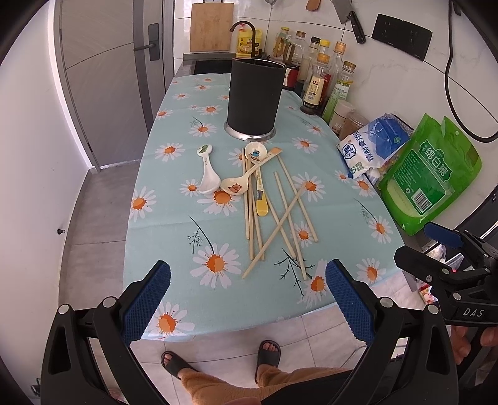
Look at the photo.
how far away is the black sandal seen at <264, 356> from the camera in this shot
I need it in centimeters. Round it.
78 cm.
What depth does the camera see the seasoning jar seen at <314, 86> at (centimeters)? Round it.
45 cm.
